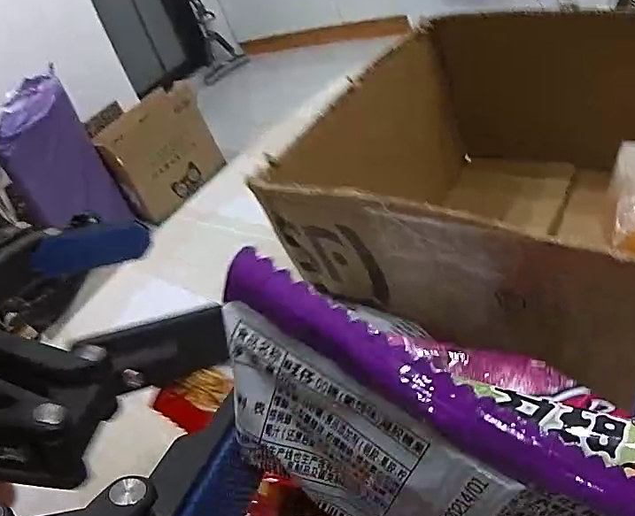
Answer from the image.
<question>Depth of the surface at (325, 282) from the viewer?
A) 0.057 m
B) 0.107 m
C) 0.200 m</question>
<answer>C) 0.200 m</answer>
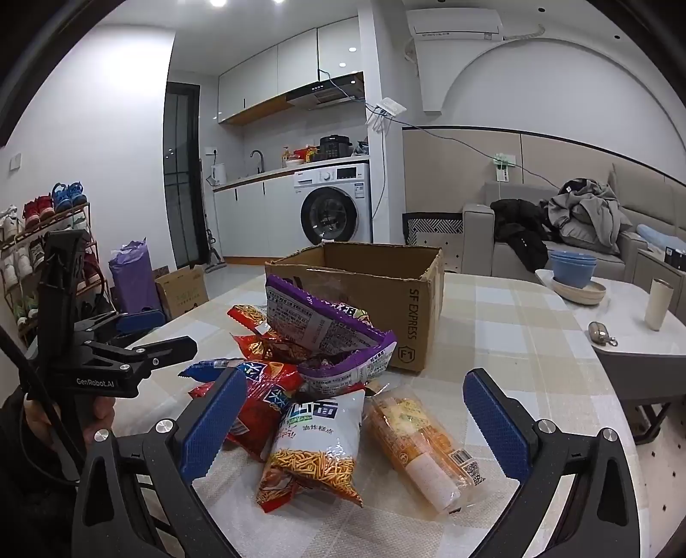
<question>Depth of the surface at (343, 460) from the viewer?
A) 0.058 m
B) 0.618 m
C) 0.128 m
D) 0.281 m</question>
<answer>C) 0.128 m</answer>
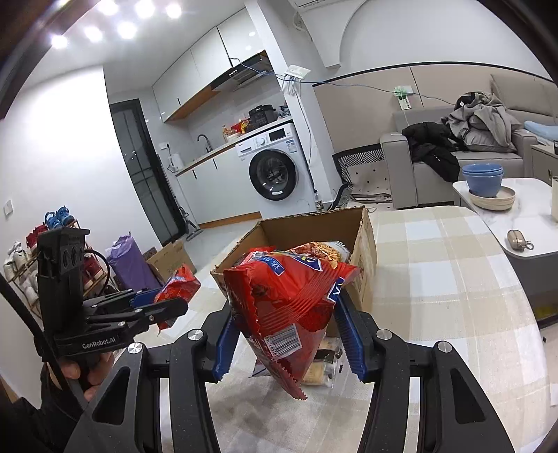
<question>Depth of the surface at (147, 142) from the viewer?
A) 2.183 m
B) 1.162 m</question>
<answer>A) 2.183 m</answer>
